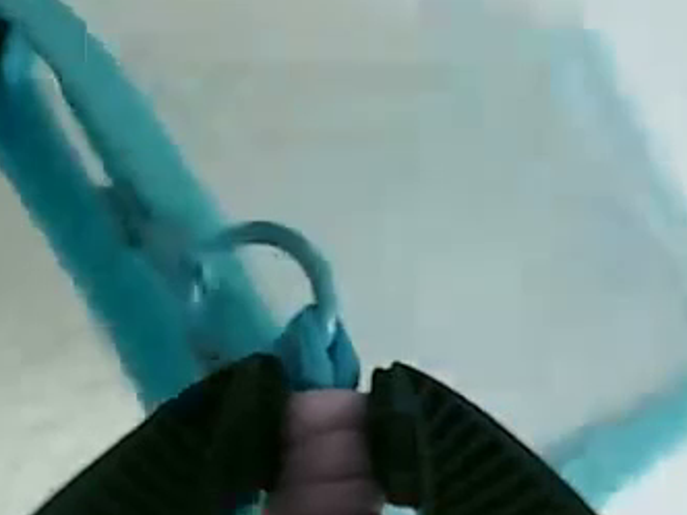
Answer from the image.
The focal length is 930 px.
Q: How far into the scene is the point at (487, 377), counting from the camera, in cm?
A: 30.1 centimetres
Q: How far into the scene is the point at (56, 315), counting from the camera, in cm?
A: 26.6 centimetres
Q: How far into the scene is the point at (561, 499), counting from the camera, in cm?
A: 10.4 centimetres
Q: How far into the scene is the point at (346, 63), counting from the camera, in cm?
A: 30.3 centimetres
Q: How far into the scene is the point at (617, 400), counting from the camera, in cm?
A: 31.4 centimetres
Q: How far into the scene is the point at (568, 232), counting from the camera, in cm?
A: 31.9 centimetres
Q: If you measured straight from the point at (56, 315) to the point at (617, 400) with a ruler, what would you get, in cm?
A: 18.3 centimetres
